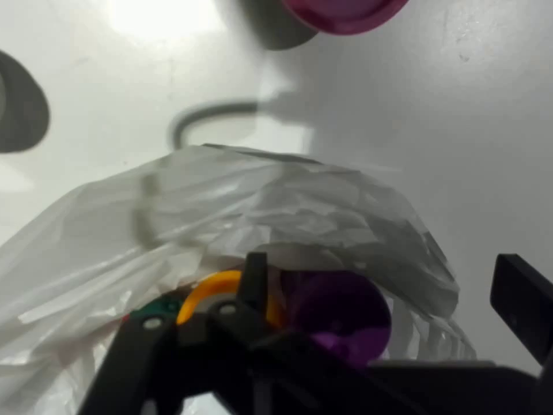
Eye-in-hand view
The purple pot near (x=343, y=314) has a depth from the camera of 16.6 centimeters.
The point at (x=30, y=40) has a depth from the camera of 19.3 centimeters.
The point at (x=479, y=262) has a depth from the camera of 22.4 centimeters.
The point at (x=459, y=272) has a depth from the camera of 22.7 centimeters.
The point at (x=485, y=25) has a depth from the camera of 18.4 centimeters.
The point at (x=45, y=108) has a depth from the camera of 20.3 centimeters.
